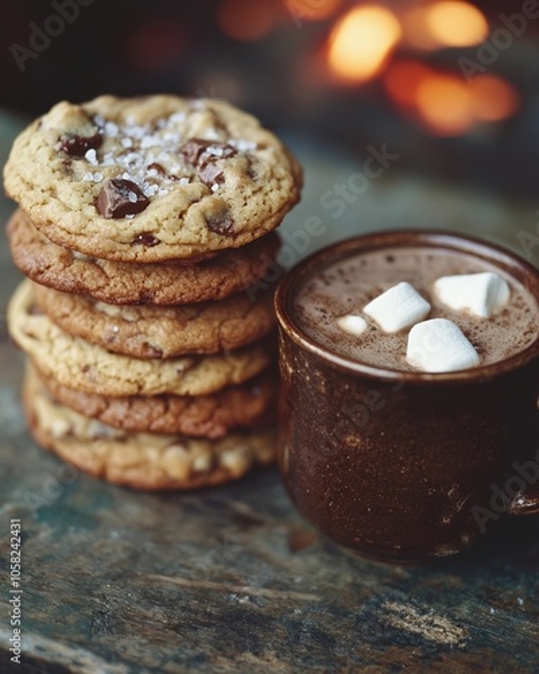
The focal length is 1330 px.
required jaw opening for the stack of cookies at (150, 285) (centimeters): 8.5
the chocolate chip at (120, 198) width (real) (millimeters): 16
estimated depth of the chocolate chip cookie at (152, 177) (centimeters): 43.0
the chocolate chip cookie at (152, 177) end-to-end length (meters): 0.095
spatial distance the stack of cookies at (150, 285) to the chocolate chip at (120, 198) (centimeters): 2.9
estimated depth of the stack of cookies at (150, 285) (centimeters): 41.8
